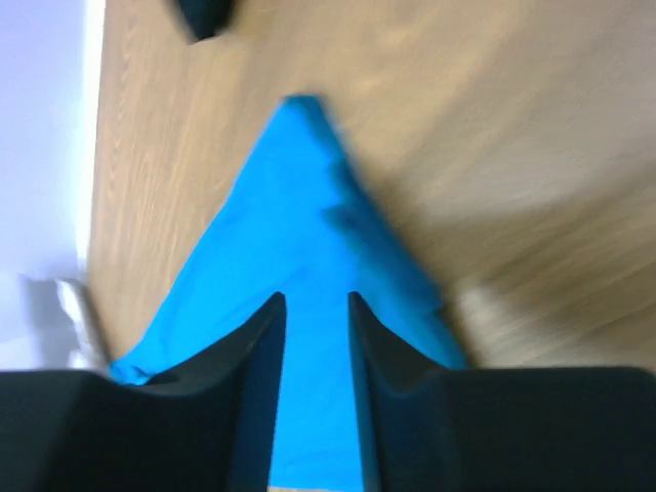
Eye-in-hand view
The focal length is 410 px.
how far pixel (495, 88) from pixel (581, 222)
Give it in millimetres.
49 mm.
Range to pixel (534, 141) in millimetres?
122 mm.
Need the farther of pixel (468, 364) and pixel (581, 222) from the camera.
Pixel (468, 364).
